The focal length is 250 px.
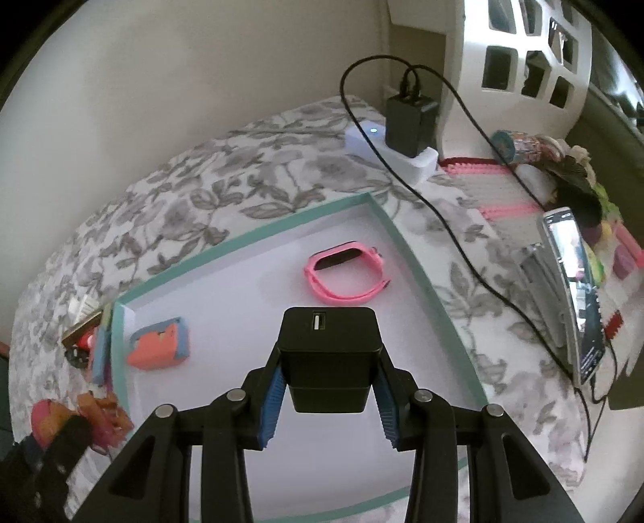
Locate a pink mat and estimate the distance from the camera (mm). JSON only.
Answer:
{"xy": [503, 177], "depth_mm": 268}

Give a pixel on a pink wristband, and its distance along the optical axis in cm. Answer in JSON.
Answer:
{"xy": [346, 276], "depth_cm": 21.0}

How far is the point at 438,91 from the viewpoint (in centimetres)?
27.1

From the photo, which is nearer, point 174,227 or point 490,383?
point 490,383

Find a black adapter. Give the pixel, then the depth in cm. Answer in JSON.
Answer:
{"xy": [411, 121], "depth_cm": 19.5}

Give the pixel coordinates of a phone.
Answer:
(572,290)

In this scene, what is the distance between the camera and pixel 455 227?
22.2cm

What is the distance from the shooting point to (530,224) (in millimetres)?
231

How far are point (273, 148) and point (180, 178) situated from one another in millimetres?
161

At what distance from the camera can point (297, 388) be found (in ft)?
0.357

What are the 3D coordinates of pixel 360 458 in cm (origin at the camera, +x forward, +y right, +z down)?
(14.4, 2.4, 12.5)

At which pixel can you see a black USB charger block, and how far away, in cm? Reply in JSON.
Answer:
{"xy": [330, 356], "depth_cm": 9.7}

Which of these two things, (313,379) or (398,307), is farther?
(398,307)

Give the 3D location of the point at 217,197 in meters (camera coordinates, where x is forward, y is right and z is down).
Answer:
(0.280, -0.138, -0.110)

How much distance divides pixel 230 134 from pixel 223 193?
186mm

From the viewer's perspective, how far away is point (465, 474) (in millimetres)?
121

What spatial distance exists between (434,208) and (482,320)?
0.116m

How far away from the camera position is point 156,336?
7.18 inches

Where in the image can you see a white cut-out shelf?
[523,60]

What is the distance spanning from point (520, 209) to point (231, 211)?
370 millimetres

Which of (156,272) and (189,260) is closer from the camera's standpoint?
(189,260)

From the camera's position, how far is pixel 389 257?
212 mm

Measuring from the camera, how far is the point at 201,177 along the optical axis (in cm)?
31.4
